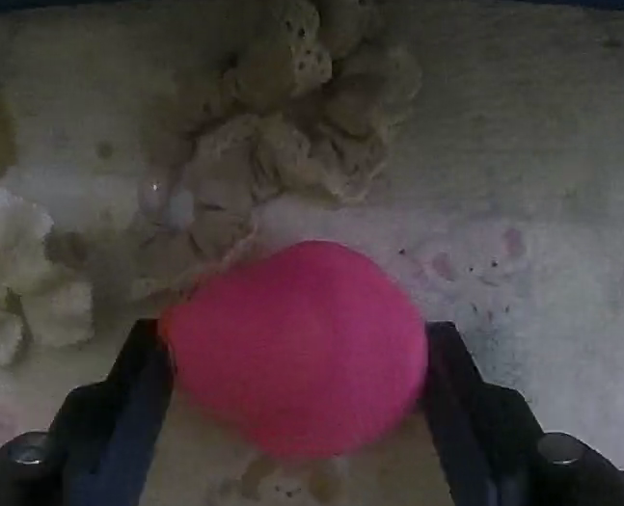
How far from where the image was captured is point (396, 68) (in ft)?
0.406

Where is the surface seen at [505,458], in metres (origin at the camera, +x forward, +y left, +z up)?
(0.078, -0.027, -0.030)

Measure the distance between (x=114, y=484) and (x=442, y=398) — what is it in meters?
0.056

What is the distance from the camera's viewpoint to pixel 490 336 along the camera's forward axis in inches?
4.73

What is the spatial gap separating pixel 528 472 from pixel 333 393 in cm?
3.8

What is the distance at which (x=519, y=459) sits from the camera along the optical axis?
0.254ft

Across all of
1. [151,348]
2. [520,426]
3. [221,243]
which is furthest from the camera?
[221,243]

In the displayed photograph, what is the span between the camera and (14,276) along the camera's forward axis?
117mm

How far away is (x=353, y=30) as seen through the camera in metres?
0.117

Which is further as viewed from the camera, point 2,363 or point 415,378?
point 2,363

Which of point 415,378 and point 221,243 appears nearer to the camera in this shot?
point 415,378

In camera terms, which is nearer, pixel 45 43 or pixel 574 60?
pixel 574 60

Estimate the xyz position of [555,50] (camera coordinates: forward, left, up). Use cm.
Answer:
(11.8, -5.4, 4.4)

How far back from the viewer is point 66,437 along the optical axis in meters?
0.082

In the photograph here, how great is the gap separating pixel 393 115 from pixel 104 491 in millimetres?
93

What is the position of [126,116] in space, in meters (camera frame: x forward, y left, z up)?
(0.142, 0.047, 0.034)

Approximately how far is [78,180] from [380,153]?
7.7cm

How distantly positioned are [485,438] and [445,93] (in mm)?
75

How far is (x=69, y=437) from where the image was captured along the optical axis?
8.2 centimetres

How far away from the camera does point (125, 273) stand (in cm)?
14.0

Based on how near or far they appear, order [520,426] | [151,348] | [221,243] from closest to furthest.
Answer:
[520,426], [151,348], [221,243]

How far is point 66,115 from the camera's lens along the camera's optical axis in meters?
0.146

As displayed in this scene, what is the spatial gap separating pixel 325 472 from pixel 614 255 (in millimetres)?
78
